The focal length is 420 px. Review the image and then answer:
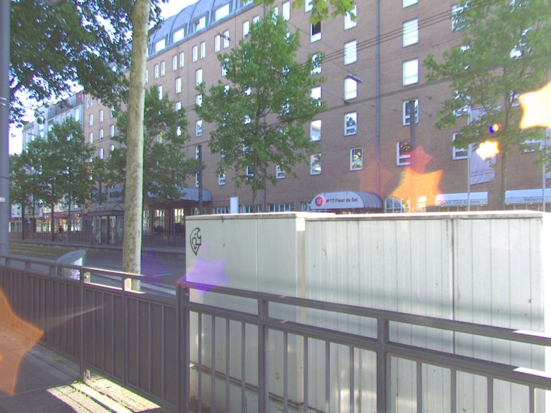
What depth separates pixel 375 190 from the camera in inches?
1239

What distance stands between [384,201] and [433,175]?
155 inches

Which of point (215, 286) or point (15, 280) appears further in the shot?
point (215, 286)

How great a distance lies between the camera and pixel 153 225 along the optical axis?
2029 inches

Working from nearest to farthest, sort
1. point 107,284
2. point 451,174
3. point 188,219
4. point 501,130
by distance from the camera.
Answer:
1. point 188,219
2. point 107,284
3. point 501,130
4. point 451,174

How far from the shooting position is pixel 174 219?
4871cm

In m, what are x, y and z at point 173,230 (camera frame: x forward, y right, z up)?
(45.52, -11.21, -2.55)

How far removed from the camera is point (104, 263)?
19.4 metres

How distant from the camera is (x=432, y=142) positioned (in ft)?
94.6

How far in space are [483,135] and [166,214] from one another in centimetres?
4041

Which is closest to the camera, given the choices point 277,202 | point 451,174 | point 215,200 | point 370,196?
point 451,174

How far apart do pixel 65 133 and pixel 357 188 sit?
26.6 metres

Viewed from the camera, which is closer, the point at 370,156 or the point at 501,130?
the point at 501,130

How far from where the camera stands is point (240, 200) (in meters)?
41.0

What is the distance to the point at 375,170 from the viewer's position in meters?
31.5

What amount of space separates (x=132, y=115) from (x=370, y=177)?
28.9m

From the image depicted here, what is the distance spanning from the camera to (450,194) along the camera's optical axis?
2789 centimetres

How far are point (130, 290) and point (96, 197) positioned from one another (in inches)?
1349

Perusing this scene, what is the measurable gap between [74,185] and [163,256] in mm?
18689

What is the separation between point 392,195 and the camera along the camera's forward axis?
3055 centimetres

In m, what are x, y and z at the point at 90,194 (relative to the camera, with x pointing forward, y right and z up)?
(39.07, -17.62, 1.09)

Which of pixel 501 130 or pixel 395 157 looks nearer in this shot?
pixel 501 130

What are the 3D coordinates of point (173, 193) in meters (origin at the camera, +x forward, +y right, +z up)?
(28.54, -7.07, 0.88)
